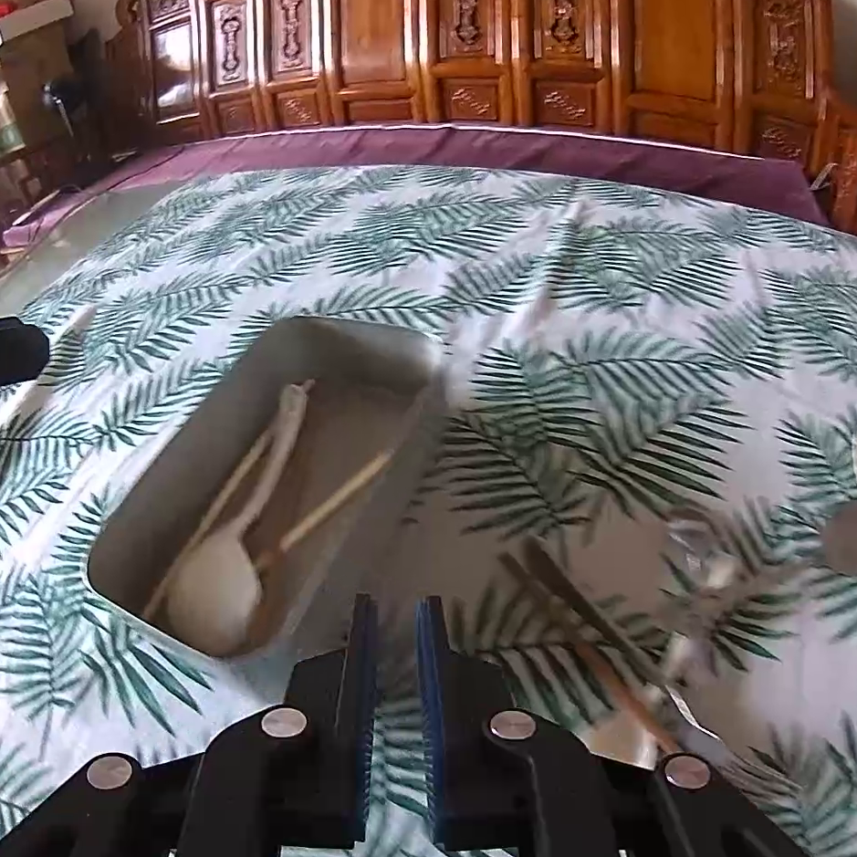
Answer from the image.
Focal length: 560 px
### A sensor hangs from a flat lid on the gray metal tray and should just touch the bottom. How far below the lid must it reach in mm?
51

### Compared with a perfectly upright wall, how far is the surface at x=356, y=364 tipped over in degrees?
11

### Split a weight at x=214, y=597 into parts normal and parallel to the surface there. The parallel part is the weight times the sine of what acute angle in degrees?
19

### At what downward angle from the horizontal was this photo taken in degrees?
45

